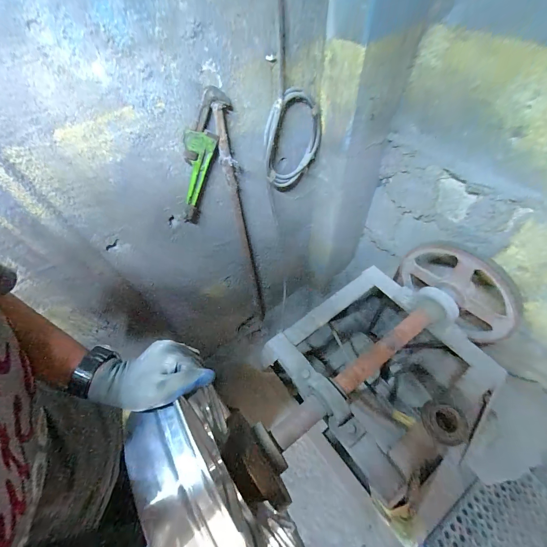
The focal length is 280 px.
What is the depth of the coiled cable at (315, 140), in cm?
72.1
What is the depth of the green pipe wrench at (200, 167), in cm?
63.6
